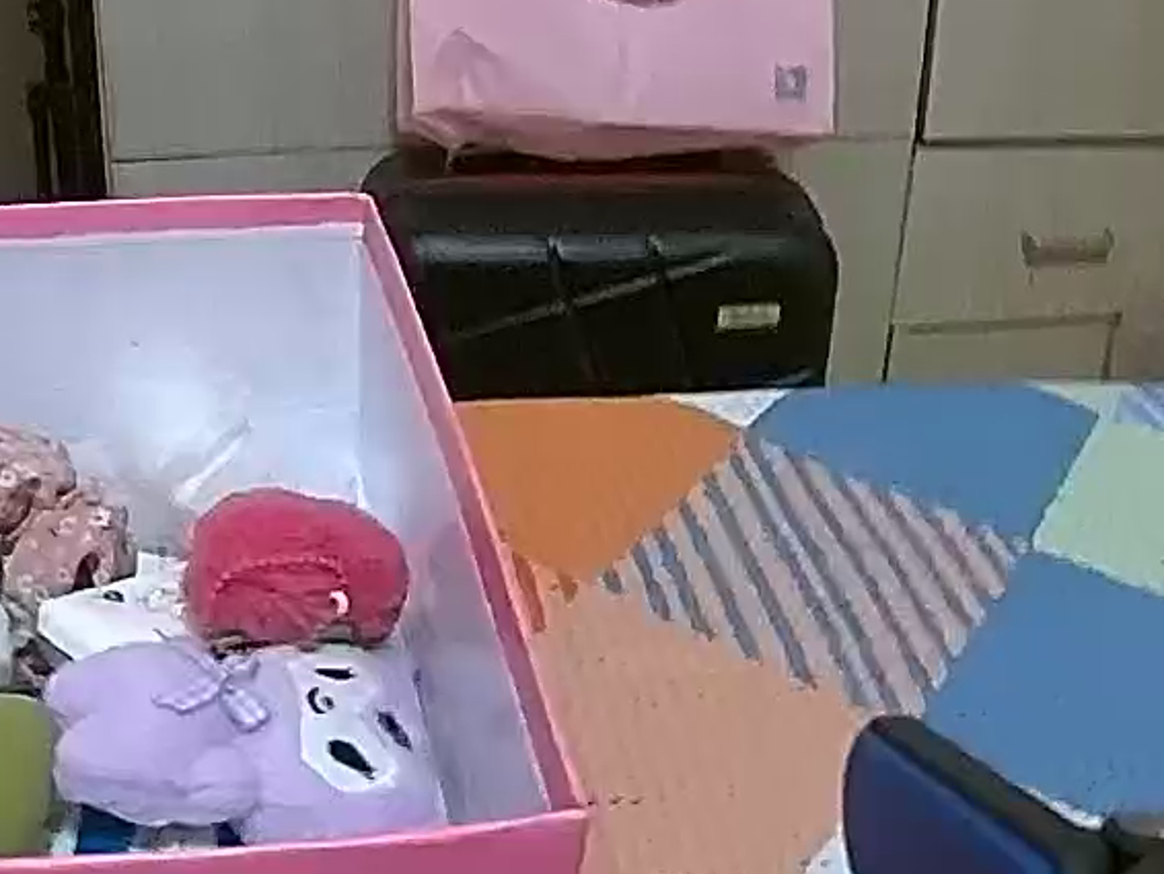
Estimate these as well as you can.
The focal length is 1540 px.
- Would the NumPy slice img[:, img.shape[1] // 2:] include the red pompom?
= no
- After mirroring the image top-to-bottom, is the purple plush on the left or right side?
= left
